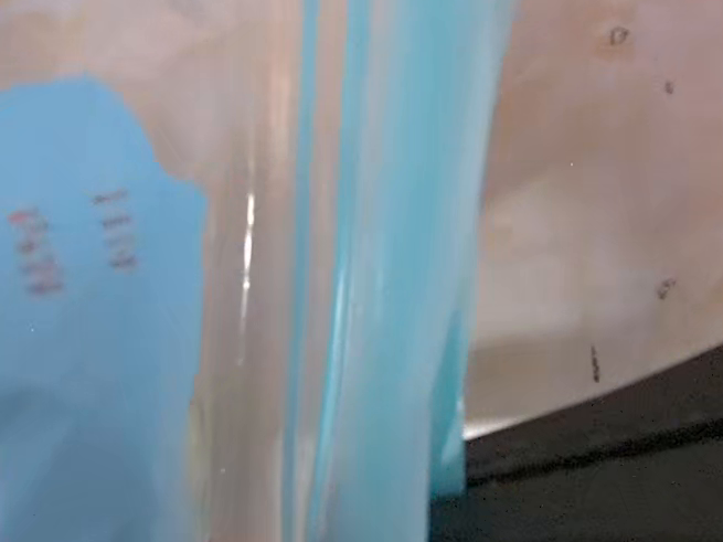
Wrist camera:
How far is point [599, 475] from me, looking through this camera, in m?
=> Maybe 0.076 m.
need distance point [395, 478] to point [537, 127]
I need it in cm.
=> It comes to 5.6 cm.
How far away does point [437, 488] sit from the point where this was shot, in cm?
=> Point [437, 488] sits about 8.4 cm away.
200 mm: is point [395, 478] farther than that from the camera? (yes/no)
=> No.
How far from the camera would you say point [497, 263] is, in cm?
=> About 11.7 cm.
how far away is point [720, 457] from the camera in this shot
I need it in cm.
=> That's 7.1 cm.
